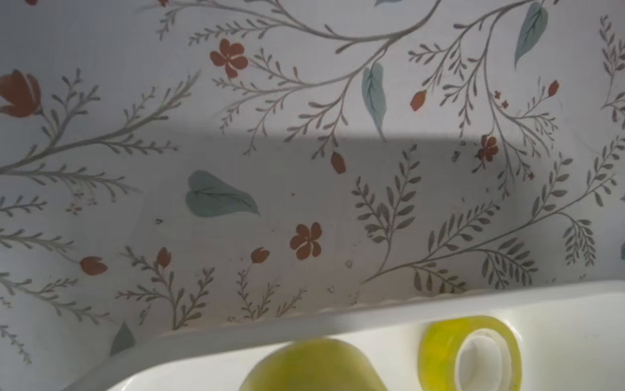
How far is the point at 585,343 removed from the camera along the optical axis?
6.94 inches

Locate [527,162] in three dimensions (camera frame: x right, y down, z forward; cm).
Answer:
(11.4, -1.5, 20.9)

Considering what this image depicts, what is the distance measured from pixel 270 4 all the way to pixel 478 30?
108 millimetres

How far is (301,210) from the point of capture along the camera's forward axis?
156mm

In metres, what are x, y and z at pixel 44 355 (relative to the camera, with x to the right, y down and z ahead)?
(-0.107, 0.060, 0.113)

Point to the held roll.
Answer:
(310, 365)

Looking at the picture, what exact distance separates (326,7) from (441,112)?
7.4 cm

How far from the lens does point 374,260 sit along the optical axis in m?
0.171

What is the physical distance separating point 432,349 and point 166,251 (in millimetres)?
127

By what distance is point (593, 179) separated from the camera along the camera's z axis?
0.229m

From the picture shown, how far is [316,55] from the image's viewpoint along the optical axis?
0.522 feet

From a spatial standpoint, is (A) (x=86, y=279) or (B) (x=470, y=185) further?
(B) (x=470, y=185)

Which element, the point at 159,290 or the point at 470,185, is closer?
the point at 159,290

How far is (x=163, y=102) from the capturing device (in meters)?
0.132

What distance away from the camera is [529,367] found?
0.655ft

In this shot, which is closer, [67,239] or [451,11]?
[67,239]

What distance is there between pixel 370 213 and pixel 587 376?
0.409ft

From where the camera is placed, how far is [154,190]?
13.0 cm
